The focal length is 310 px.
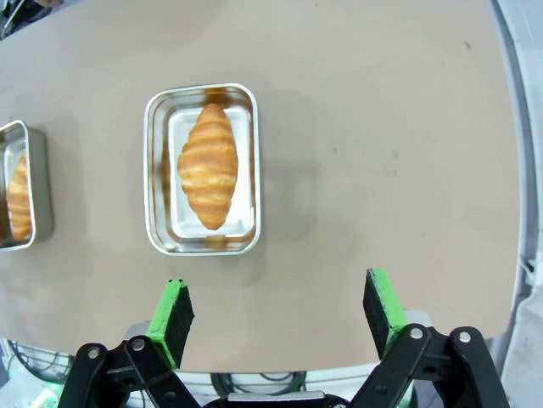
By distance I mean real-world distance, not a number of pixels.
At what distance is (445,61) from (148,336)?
46.7cm

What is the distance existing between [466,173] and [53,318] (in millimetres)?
664

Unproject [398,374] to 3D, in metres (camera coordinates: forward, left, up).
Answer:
(0.072, -0.035, -0.046)

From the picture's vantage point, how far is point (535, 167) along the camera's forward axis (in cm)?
40.7

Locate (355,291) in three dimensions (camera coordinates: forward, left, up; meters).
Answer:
(0.378, -0.107, -0.105)

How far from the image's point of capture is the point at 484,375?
0.212 ft

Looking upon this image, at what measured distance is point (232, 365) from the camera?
388 mm

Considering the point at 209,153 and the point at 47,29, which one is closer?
the point at 209,153

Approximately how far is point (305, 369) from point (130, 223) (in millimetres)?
309

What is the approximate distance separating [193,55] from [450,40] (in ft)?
1.22

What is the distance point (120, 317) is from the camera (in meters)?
0.39

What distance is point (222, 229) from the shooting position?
0.37 metres

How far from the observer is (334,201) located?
0.37m

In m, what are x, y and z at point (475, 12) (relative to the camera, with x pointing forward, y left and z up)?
(0.347, -0.334, 0.324)

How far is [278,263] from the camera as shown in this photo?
14.82 inches

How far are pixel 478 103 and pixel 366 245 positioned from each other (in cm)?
27.2

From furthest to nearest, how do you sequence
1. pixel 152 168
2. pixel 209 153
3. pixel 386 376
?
pixel 152 168, pixel 209 153, pixel 386 376

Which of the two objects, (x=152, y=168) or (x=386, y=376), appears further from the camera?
(x=152, y=168)

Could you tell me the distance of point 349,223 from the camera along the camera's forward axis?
1.221 ft

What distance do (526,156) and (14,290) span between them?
0.93 meters

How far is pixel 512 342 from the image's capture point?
2.120 ft

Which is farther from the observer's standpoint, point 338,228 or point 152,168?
point 338,228

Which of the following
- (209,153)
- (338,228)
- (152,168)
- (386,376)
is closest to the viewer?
(386,376)
